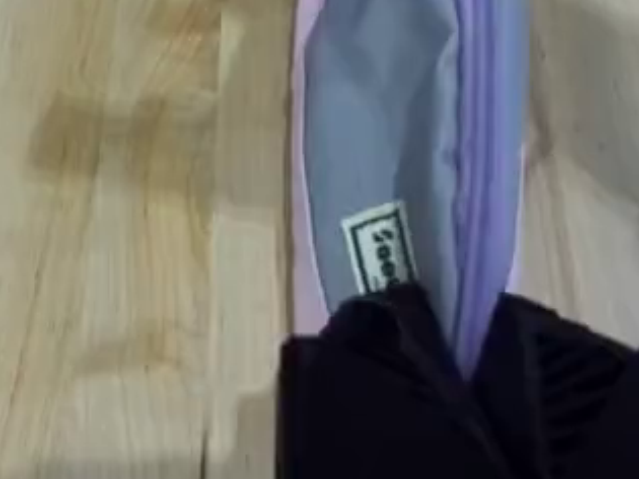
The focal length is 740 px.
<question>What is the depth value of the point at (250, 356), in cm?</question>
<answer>25.8 centimetres.</answer>
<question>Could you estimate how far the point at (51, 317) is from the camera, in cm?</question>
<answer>25.7 centimetres.</answer>
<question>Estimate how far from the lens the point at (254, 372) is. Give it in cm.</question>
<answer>25.6 centimetres.</answer>
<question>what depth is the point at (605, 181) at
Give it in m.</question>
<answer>0.303 metres.</answer>
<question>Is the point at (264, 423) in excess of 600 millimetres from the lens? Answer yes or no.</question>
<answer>No.</answer>
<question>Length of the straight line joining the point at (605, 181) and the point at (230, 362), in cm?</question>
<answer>16.5 centimetres.</answer>
